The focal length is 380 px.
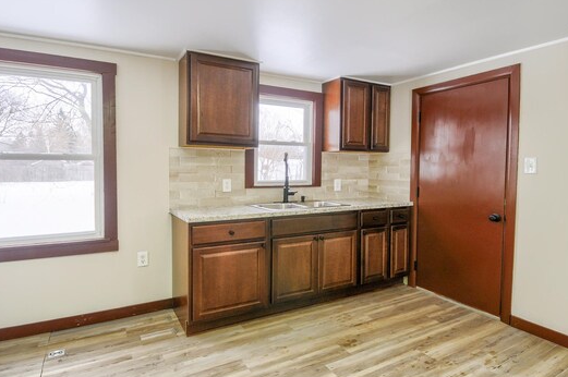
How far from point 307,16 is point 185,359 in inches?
91.0

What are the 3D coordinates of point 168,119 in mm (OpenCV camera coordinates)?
(-969, -580, 3275)

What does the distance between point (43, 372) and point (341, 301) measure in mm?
2309

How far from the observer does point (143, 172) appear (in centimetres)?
320

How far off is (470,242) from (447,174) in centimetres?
65

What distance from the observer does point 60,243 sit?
9.59ft

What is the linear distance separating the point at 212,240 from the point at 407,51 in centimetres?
211

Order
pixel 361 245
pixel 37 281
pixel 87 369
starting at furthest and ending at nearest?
pixel 361 245
pixel 37 281
pixel 87 369

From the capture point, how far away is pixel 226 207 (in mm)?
3441

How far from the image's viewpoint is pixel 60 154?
116 inches

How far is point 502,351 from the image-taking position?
8.26 ft

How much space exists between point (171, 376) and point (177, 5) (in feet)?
7.17

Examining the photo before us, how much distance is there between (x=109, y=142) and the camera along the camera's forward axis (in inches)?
120

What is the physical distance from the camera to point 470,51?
295cm

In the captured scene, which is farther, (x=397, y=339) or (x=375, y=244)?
(x=375, y=244)

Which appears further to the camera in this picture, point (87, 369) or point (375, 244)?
point (375, 244)

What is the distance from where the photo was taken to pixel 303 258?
10.7 ft

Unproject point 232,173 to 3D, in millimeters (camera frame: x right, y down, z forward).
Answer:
(-472, -134, 3563)

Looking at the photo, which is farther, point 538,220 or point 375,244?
point 375,244

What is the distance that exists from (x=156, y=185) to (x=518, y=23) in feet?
9.49

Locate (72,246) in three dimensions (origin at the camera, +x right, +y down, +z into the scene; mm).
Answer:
(-1603, 446, 2955)

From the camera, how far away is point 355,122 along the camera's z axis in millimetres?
3891

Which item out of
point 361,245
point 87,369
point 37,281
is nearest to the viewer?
point 87,369
